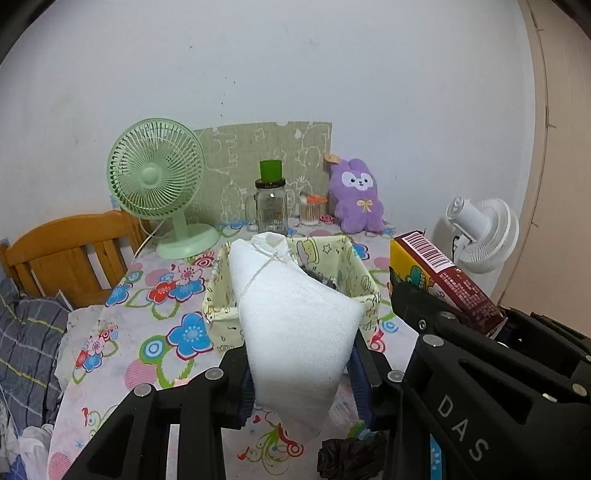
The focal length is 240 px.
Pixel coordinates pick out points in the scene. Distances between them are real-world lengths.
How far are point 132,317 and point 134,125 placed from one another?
0.357 m

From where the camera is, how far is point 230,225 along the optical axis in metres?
0.692

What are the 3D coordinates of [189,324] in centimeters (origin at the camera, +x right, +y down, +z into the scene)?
(-16.7, 12.9, 34.1)

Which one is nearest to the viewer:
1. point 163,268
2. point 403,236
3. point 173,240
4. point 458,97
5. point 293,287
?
point 293,287

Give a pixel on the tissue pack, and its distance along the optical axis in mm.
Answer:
[443,282], 94 mm

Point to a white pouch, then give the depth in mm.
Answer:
(297,318), 92 mm

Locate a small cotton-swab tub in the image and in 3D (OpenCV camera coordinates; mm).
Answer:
[312, 211], at (46, -77, 653)

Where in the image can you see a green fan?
(158, 183)

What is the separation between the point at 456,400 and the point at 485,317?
0.058 metres

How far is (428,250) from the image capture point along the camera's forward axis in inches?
4.39

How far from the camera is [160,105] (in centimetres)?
52.5

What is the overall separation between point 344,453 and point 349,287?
0.227 m

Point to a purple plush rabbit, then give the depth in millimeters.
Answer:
(358, 195), 612 millimeters

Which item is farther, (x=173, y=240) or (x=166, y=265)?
(x=173, y=240)

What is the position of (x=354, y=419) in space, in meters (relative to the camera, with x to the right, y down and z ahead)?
(0.063, 0.191, 0.205)

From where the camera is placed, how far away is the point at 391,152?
0.700 metres

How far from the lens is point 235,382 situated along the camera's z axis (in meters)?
0.072

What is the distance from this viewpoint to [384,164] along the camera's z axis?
0.715 meters

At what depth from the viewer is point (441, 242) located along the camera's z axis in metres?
0.886

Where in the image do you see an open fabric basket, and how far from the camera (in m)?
[364,282], 0.285 m

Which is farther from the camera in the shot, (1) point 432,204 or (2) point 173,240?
(1) point 432,204

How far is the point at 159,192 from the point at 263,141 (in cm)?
32.7

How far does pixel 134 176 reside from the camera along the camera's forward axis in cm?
39.1
